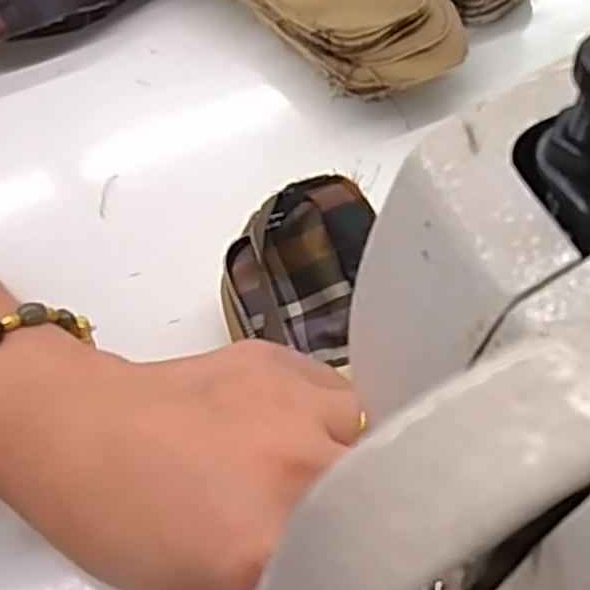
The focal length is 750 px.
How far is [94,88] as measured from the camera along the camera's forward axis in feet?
1.423

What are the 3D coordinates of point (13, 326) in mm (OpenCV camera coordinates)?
(-98, 10, 262)

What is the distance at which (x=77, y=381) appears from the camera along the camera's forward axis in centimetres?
24.6

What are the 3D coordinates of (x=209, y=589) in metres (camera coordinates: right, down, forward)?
(-0.024, 0.081, 0.218)

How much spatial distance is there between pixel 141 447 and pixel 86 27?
33.1 centimetres

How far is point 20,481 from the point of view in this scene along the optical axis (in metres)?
0.238

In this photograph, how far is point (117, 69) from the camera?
44.1 centimetres

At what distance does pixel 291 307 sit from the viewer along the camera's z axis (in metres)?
0.324

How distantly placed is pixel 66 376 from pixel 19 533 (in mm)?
89

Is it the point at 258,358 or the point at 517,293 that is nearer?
the point at 517,293

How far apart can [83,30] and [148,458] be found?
1.089 feet

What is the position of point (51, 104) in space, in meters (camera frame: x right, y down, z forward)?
(-0.143, -0.112, 0.428)

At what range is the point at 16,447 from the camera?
0.238 metres

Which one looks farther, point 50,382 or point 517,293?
point 50,382

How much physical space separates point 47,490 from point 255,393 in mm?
70

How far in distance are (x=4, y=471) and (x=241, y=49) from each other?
0.291 metres

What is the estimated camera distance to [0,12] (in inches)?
16.85

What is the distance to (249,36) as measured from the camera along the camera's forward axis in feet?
1.460

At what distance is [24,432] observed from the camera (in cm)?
23.9

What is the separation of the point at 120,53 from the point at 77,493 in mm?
303

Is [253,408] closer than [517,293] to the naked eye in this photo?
No
